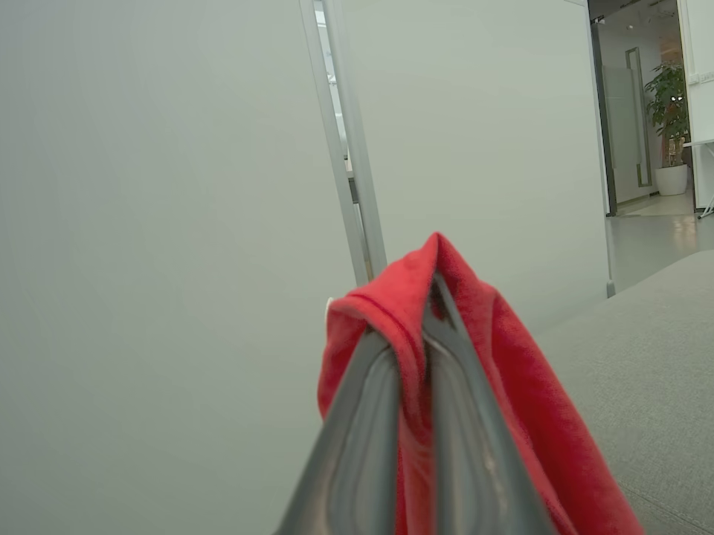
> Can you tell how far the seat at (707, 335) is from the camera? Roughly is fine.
20 inches.
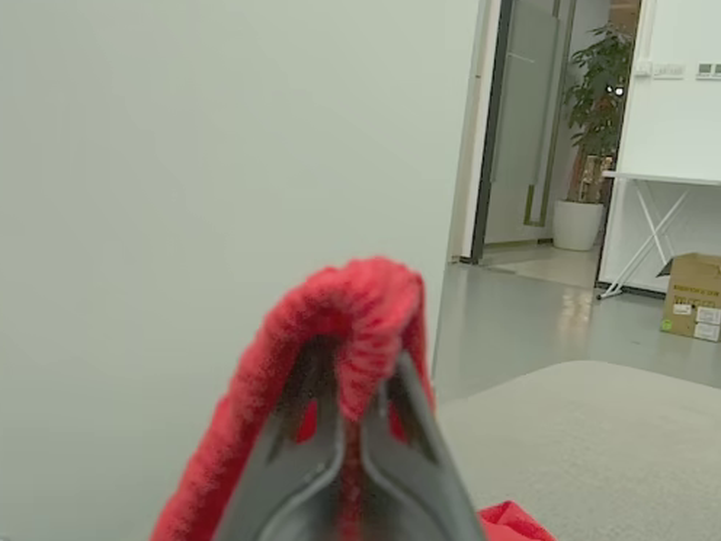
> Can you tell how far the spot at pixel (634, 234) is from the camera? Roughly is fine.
162 inches.
